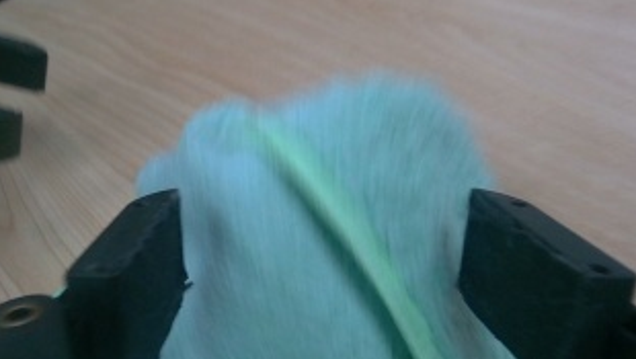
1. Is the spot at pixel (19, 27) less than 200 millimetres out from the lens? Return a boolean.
False
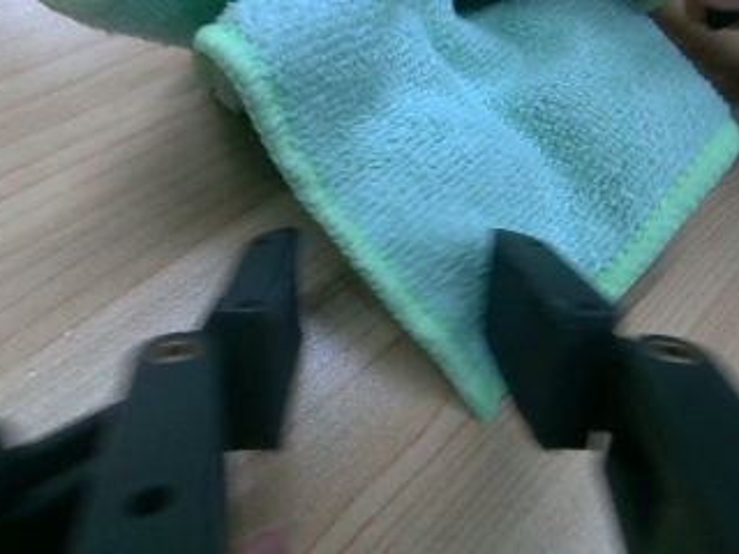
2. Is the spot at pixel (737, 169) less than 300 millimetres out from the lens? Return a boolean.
True
